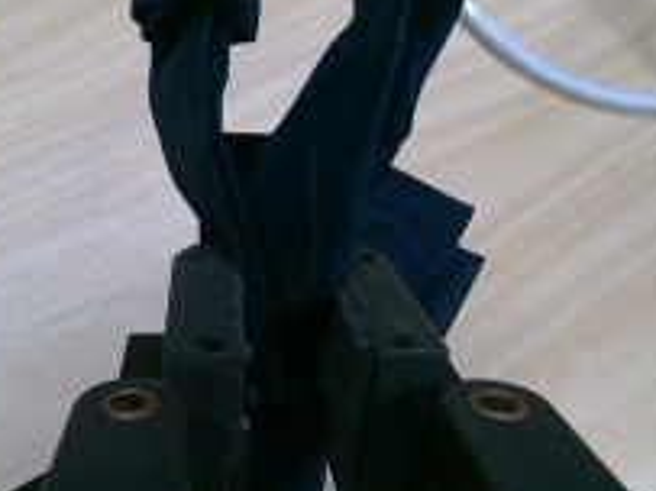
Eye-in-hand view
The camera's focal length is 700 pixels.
**Question:** What's farther from the viewpoint: the point at x=599, y=479 or the point at x=644, y=53?
**Answer:** The point at x=644, y=53

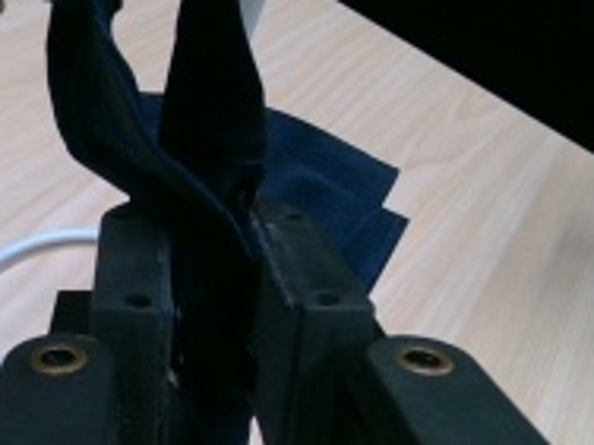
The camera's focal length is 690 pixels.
**Question:** What's farther from the viewpoint: the point at x=58, y=433 or the point at x=115, y=156?
**Answer:** The point at x=115, y=156

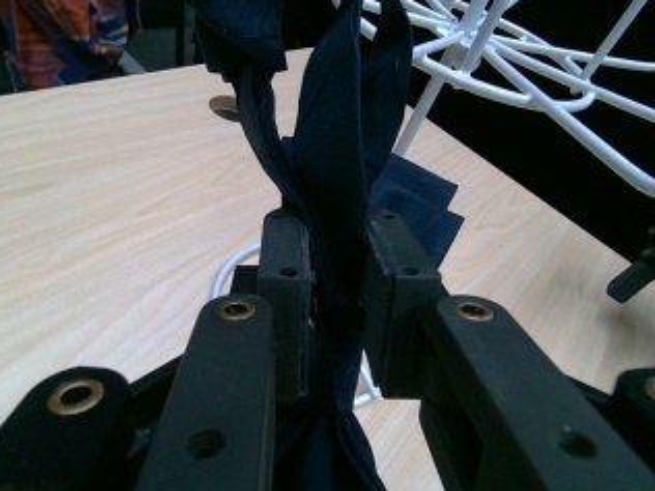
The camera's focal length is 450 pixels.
**Question:** What's farther from the viewpoint: the point at x=465, y=243 or the point at x=436, y=402?
**Answer:** The point at x=465, y=243

